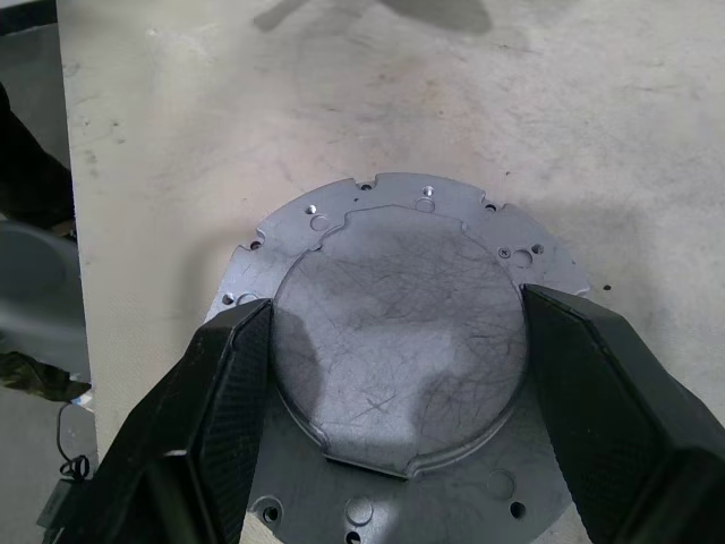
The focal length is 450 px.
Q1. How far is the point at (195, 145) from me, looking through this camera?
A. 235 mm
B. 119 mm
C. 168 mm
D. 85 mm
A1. C

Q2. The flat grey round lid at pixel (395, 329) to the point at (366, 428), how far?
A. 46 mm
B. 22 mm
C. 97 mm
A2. B

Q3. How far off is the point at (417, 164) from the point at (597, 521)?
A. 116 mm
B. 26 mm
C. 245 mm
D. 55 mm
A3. A

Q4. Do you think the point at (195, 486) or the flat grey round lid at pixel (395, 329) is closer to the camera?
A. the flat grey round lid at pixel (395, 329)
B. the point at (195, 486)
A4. B

